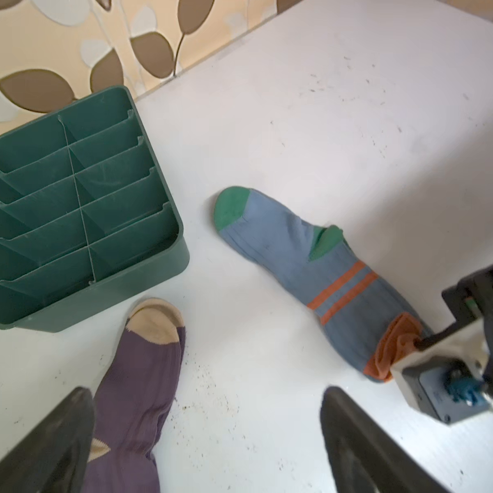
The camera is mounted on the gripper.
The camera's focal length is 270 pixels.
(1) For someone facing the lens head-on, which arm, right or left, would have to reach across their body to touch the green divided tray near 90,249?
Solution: left
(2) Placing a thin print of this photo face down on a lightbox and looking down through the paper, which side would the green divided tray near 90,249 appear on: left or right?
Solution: right
